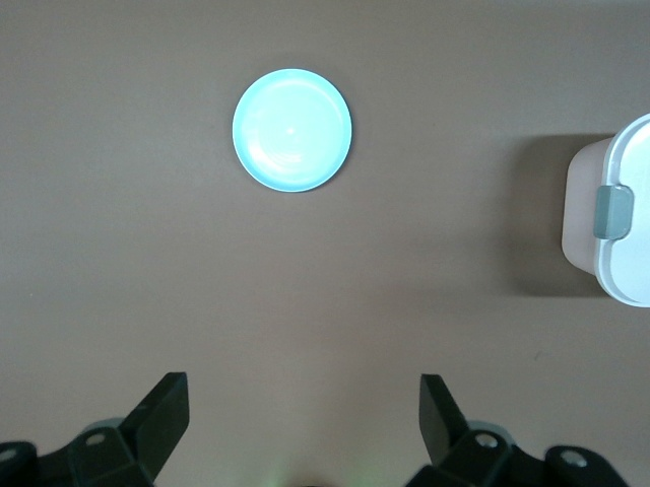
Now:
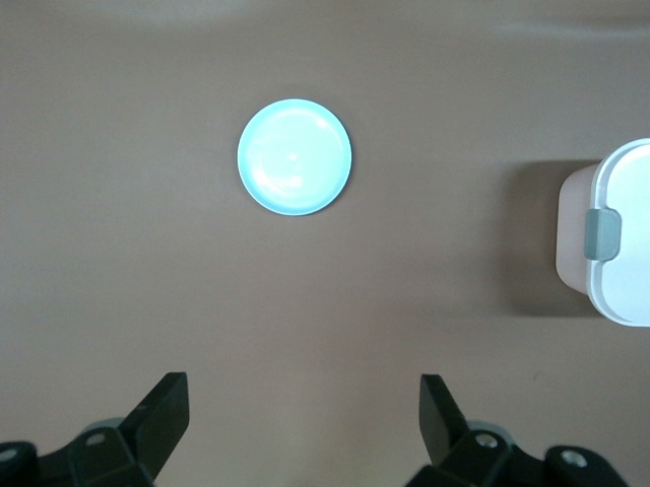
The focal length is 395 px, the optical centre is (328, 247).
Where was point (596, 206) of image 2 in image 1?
[608, 182]
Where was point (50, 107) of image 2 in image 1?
[34, 76]
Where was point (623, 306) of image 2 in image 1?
[631, 287]
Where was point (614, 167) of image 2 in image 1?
[629, 142]
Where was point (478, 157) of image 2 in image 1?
[484, 131]
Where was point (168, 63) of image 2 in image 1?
[157, 30]
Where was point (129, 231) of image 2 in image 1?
[122, 209]
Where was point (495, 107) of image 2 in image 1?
[503, 77]
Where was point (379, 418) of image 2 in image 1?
[378, 398]
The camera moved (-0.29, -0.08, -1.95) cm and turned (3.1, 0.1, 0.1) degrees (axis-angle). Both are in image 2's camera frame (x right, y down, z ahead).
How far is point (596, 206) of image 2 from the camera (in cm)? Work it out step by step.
Same point in image 1: (608, 182)
Lens distortion: small
Corrected for the turn = (608, 182) rotated by (-3.1, -0.1, -0.1) degrees = (605, 203)
Shift in x = 605 - 596 = 9 px, too small to triangulate
Depth by eye ≈ 49.4 cm
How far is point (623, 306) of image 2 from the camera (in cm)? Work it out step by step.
Same point in image 1: (631, 287)
Lens distortion: small
Corrected for the turn = (631, 287) rotated by (-3.1, -0.1, -0.1) degrees = (632, 308)
Shift in x = 632 - 623 = 9 px, too small to triangulate
Depth by eye ≈ 49.8 cm
